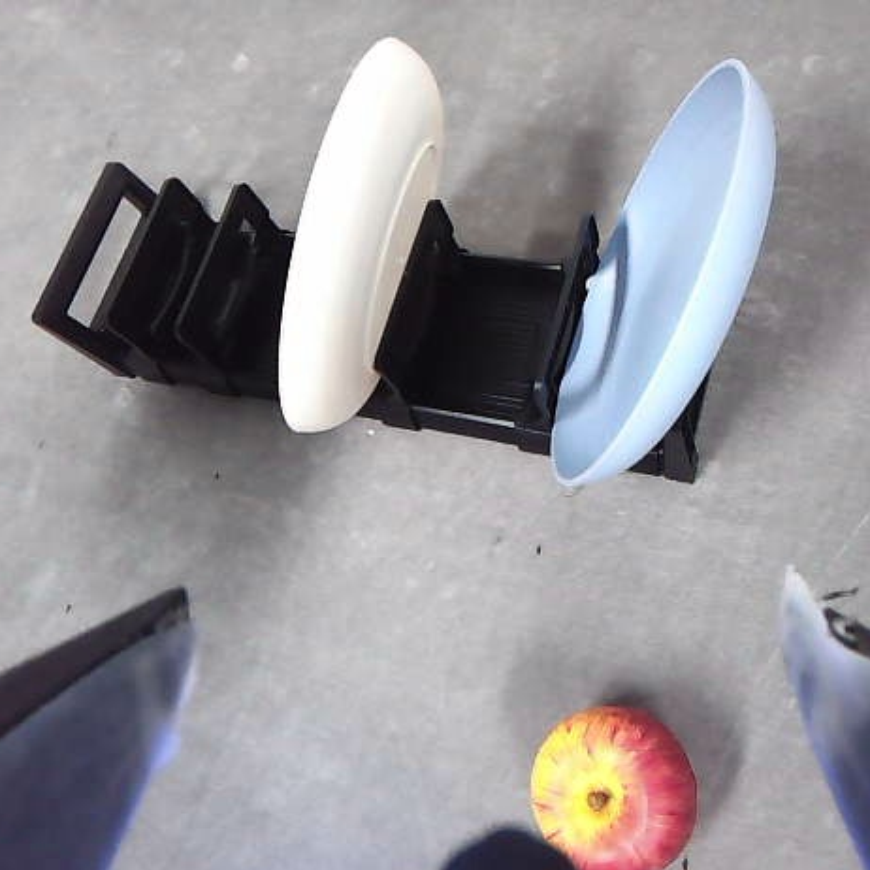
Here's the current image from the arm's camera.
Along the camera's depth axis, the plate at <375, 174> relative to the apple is farther.
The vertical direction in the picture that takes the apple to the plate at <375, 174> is up.
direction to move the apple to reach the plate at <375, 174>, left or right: left
